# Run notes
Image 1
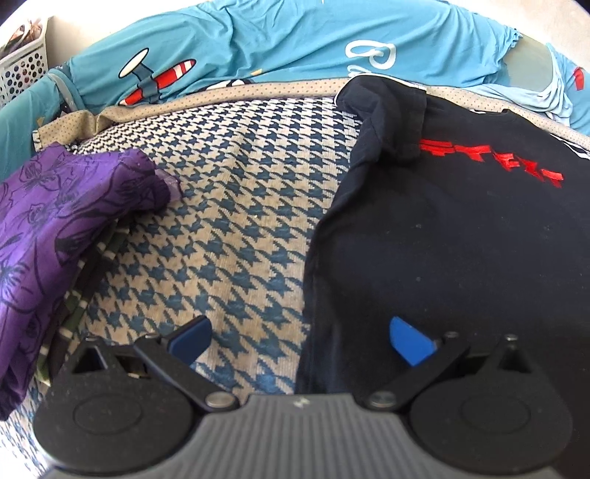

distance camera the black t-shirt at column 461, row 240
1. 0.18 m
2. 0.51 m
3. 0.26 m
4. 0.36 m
1

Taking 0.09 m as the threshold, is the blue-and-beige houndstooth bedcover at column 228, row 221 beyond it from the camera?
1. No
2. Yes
2

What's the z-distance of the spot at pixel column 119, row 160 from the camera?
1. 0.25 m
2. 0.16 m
2

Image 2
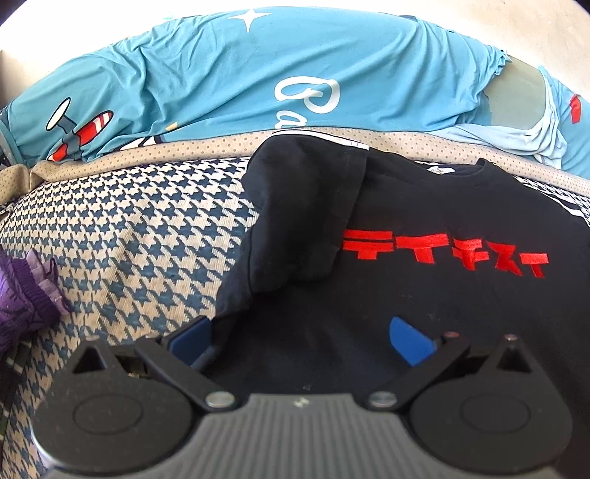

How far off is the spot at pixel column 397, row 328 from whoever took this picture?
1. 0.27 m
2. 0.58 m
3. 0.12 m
3

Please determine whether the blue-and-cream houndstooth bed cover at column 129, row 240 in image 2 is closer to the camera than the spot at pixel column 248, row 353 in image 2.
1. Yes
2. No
2

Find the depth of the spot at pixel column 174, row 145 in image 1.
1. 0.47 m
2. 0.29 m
2

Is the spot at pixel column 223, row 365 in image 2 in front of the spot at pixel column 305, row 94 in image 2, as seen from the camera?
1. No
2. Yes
2

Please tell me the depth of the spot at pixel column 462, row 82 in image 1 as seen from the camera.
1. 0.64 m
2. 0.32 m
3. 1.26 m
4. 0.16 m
2

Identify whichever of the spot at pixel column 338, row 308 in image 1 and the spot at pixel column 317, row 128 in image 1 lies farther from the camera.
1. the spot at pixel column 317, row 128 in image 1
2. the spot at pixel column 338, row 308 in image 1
1

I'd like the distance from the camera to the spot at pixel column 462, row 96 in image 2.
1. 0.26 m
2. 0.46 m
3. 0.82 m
1

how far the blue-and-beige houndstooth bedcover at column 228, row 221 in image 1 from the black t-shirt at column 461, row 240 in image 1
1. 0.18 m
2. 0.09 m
1

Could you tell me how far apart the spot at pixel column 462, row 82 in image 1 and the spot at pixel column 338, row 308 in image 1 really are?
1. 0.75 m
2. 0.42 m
2

